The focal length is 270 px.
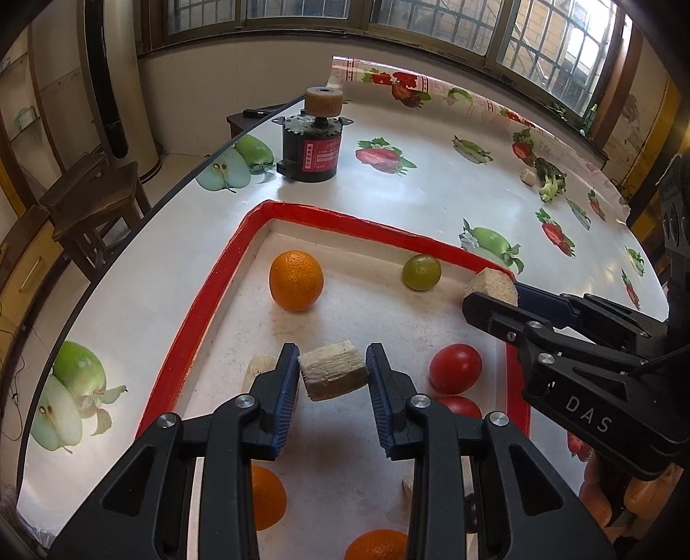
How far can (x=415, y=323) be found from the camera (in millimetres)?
172

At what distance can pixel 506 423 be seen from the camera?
0.201ft

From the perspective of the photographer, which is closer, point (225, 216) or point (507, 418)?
point (507, 418)

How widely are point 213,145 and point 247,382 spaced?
179.9cm

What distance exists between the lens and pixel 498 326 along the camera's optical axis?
0.364ft

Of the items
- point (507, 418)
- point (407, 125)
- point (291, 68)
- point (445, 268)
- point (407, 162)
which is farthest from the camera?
point (291, 68)

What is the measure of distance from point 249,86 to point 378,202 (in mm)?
1371

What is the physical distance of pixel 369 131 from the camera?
337 millimetres

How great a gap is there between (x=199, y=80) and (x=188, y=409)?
1694 millimetres

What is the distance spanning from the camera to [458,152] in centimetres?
34.4

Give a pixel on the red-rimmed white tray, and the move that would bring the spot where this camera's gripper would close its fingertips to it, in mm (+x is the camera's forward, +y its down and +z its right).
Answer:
(203,319), offset (7, -14, -72)

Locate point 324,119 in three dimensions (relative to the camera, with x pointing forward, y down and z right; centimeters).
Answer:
(21.1, -14.9, -0.7)

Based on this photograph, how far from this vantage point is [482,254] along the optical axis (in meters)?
0.222

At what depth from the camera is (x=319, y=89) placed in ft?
0.617

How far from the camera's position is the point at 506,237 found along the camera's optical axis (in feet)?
0.794

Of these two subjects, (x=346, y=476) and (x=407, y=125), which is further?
(x=407, y=125)

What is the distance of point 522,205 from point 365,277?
283 millimetres

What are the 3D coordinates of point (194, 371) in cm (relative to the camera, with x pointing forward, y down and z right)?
(13.5, 5.2, -8.0)
